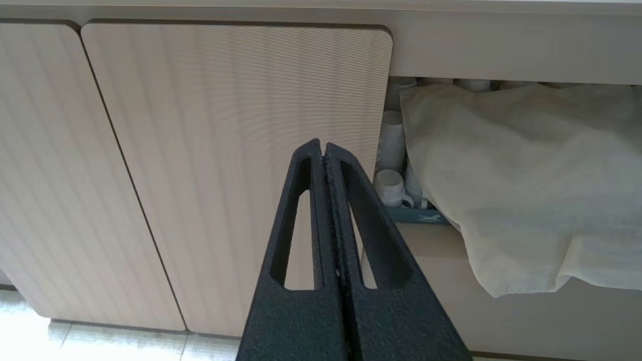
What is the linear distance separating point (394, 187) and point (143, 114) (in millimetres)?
490

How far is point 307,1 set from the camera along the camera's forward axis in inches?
20.54

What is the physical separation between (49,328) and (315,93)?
1049 millimetres

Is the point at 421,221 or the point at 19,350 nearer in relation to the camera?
the point at 421,221

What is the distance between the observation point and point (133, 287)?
38.75 inches

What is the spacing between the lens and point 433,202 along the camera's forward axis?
2.779 ft

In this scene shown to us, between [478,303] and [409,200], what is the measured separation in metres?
0.274

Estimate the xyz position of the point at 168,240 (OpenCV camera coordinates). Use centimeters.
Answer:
(-30.0, 11.7, 85.0)

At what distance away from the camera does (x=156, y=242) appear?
85.7cm

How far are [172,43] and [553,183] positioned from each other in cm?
70.1

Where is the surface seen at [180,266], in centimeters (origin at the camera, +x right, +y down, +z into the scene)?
(-29.7, 18.1, 91.1)

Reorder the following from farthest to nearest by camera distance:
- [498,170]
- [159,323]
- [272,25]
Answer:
1. [159,323]
2. [498,170]
3. [272,25]

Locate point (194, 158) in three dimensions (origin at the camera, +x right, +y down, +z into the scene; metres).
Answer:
(-0.204, -0.036, 0.697)

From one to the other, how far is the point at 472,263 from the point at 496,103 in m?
0.311

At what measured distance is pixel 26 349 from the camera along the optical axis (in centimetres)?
110.6

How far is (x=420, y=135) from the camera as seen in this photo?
0.854 metres

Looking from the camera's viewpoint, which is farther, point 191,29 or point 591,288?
point 591,288

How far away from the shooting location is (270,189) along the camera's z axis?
28.89 inches

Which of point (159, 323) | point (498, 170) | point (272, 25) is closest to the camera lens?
point (272, 25)

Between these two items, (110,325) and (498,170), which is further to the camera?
(110,325)

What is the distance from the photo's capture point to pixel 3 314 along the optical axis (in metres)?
1.164

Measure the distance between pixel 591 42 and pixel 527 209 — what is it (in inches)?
15.18

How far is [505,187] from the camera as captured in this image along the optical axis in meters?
0.844
